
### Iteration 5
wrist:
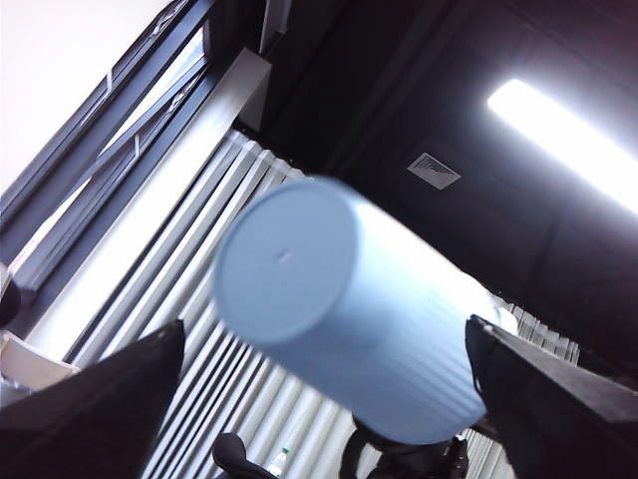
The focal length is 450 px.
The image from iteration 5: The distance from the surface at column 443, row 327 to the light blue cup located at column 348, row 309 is 40 millimeters.
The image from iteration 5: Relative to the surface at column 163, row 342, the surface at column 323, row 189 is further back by 51 millimeters.

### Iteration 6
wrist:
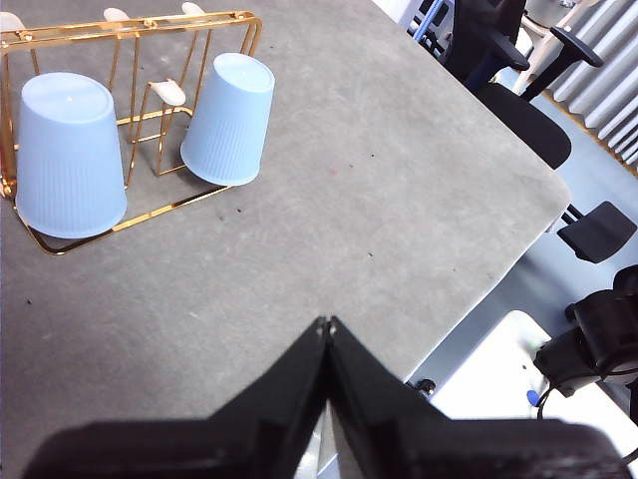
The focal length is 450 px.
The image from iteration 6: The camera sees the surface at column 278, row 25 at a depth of 772 millimeters.
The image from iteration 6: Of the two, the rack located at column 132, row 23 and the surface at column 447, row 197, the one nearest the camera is the rack located at column 132, row 23.
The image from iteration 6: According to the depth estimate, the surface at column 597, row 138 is 3072 millimeters from the camera.
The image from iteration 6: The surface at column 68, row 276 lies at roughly 393 millimeters from the camera.
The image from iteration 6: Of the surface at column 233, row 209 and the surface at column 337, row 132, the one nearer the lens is the surface at column 233, row 209.
